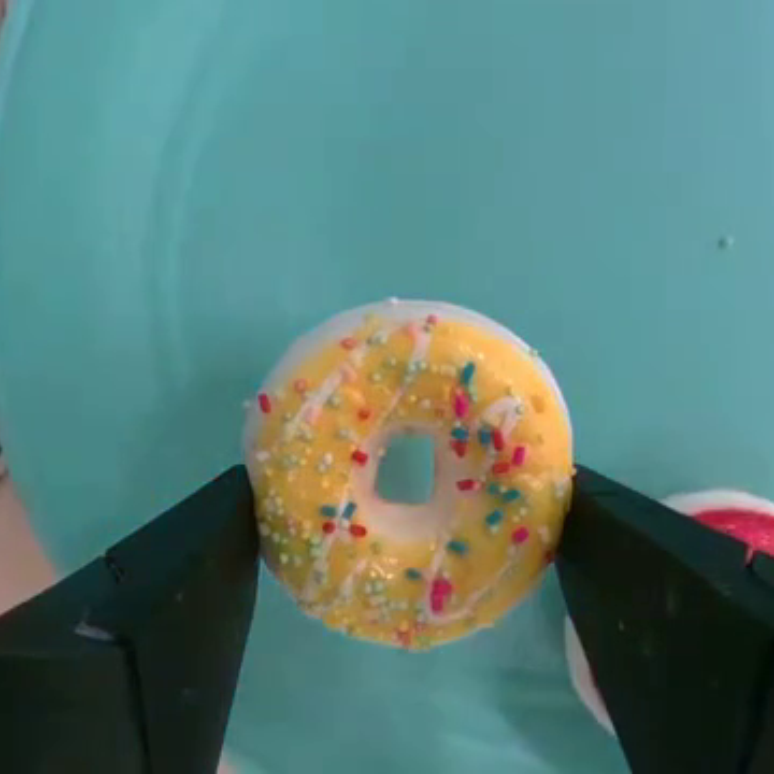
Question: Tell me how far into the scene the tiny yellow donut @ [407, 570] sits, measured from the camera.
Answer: 93 millimeters

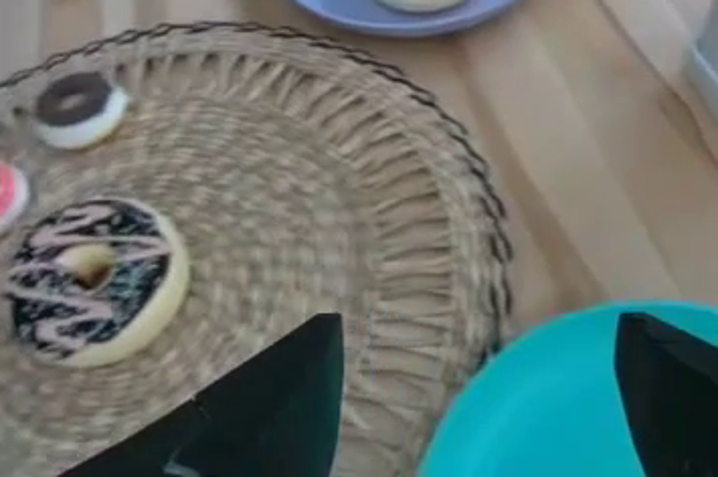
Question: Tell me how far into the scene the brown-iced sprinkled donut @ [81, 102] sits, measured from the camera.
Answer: 366 millimeters

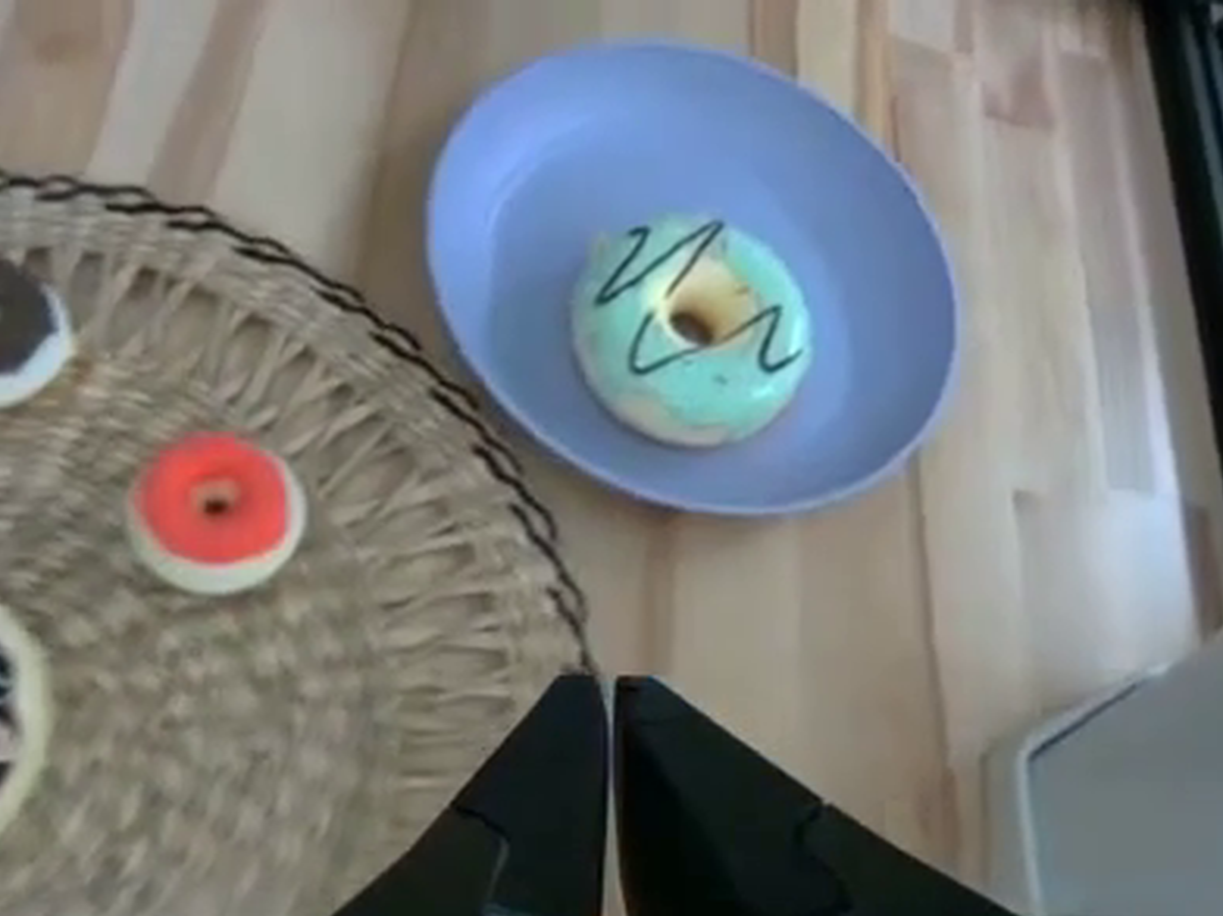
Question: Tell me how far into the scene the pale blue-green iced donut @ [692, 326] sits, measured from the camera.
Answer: 353 millimeters

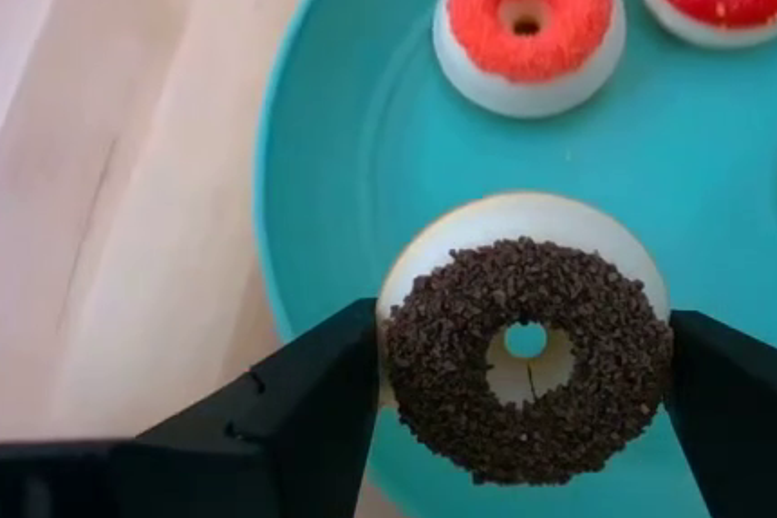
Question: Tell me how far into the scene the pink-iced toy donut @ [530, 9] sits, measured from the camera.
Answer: 152 millimeters

